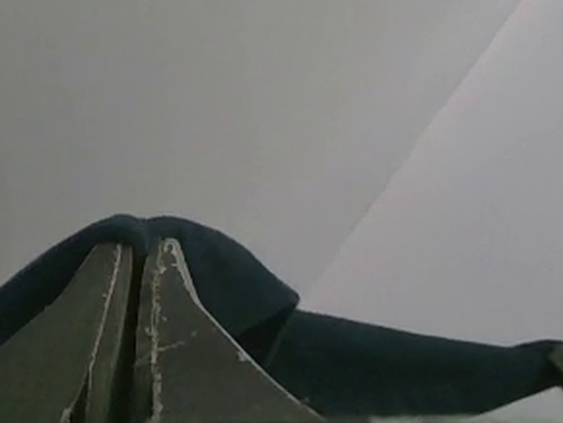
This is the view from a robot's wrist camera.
[request] Relative to the spot at column 125, row 107, how far back does the spot at column 261, row 119 sit?
a) 2.6 inches
b) 5.5 inches
c) 11.7 inches
[reply] b
[request] Relative to the spot at column 55, row 169, how far back does the spot at column 544, row 65 sit?
a) 95.4 inches
b) 15.8 inches
c) 28.7 inches
d) 52.4 inches
[reply] b
[request] Relative to the spot at column 39, row 406, how far back does the spot at column 160, row 14 sit?
a) 42.7 inches
b) 16.1 inches
c) 26.2 inches
d) 69.6 inches
[reply] b
[request] how about the spot at column 301, row 214, is it farther than 26 inches from the camera
a) No
b) Yes
[reply] b
[request] Taking depth into account, what's the distance between the spot at column 55, row 169 and the spot at column 301, row 214?
a) 4.4 inches
b) 6.6 inches
c) 9.9 inches
d) 14.9 inches
[reply] d
